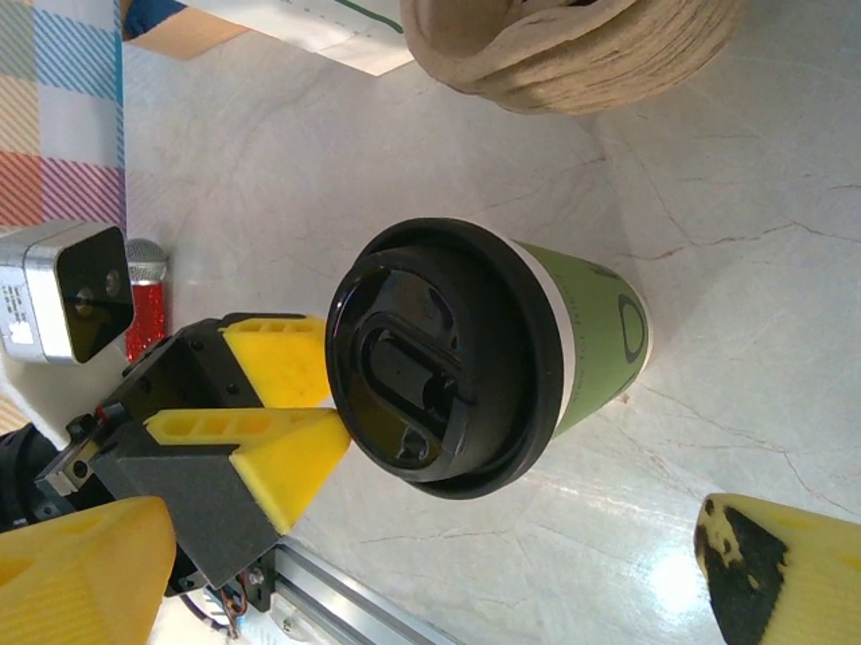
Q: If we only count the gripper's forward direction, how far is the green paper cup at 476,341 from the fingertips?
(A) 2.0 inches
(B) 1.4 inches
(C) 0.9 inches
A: A
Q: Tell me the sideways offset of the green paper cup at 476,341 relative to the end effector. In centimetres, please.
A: right 1.2 centimetres
